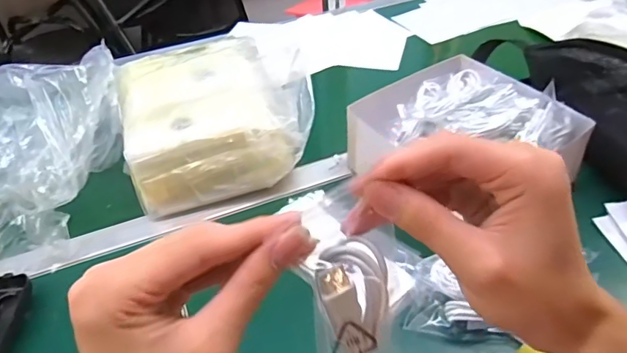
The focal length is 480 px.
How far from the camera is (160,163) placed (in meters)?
0.536

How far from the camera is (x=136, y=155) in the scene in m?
0.537

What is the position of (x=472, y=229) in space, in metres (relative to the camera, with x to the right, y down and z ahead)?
(0.068, 0.023, 0.206)

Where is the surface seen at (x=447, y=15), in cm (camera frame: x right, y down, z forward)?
(34.7, -41.5, 123.0)

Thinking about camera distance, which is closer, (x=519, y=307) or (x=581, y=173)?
(x=519, y=307)

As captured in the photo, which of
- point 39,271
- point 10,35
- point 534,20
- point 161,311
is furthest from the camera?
point 10,35

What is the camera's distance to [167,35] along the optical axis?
166.5cm

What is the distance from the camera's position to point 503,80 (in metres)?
0.587

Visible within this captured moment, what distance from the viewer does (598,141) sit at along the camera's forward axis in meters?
0.606

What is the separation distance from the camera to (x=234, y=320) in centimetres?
19.4

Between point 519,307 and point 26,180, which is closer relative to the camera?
point 519,307

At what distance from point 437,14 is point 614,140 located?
0.762 metres

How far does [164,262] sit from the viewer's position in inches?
7.34

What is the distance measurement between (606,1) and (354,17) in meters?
0.499

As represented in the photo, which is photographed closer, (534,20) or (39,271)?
(39,271)

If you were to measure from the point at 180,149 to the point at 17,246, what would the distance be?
0.671 feet

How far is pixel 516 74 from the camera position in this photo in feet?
2.324

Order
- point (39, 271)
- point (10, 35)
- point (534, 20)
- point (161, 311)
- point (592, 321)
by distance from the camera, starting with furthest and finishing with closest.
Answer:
point (10, 35) → point (534, 20) → point (39, 271) → point (592, 321) → point (161, 311)

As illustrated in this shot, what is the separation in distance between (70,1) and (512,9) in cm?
117.0

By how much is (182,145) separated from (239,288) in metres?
0.367

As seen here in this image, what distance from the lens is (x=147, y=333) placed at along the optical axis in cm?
18.3

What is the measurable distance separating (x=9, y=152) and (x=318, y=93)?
479mm

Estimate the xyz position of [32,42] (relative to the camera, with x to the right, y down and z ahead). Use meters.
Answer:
(-0.884, -0.421, 1.500)
